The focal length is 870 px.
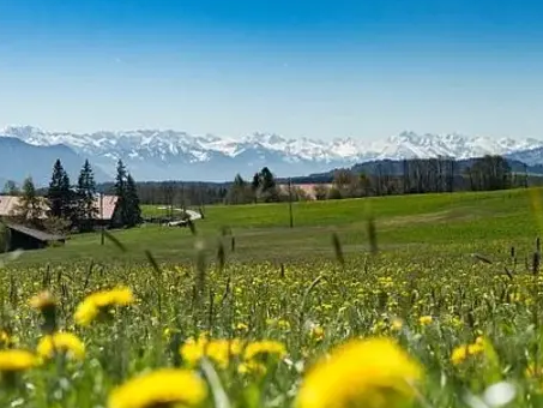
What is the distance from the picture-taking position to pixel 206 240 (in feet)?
8.74

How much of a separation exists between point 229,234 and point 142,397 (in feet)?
6.59

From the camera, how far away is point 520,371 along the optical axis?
2727 millimetres

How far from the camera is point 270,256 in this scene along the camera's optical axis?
38465 mm

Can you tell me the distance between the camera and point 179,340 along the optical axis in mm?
3457

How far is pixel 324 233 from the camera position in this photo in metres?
58.7

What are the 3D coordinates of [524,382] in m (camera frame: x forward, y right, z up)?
(2.45, 0.72, -0.51)

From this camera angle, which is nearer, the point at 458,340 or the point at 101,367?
the point at 101,367

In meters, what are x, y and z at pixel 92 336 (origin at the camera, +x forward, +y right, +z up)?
(4.86, -0.99, -0.74)

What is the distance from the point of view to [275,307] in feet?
26.6

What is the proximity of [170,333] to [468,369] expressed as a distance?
1645 millimetres

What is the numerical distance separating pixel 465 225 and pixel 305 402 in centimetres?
6205

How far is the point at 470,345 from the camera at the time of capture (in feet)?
12.1

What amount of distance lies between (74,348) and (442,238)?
53122 millimetres

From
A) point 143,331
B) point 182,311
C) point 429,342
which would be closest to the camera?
point 429,342

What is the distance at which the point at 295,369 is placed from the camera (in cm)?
301

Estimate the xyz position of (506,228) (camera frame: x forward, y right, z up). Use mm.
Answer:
(55737, 15221, -1592)

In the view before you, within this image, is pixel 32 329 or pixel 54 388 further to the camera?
pixel 32 329

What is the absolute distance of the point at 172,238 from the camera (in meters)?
61.2

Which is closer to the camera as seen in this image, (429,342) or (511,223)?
(429,342)

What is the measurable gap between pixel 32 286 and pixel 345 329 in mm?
12927

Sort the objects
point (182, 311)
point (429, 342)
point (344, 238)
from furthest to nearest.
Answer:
point (344, 238) > point (182, 311) > point (429, 342)

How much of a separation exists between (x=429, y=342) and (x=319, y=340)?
89 centimetres
